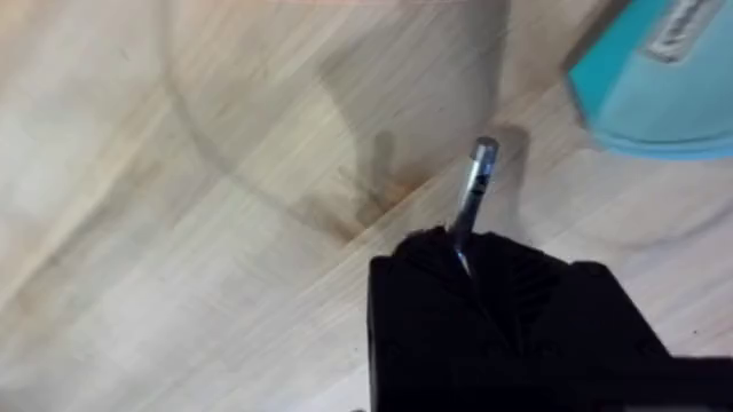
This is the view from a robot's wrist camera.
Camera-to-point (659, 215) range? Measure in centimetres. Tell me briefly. The distance between the lens and point (659, 215) is 28.4cm.
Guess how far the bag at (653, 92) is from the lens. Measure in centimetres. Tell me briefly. The bag at (653, 92) is at a depth of 19.9cm.
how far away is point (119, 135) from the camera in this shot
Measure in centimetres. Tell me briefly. Point (119, 135) has a depth from the camera of 26.8cm.
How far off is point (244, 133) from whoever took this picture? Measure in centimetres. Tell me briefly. The camera is separated from point (244, 133) by 26.5cm.
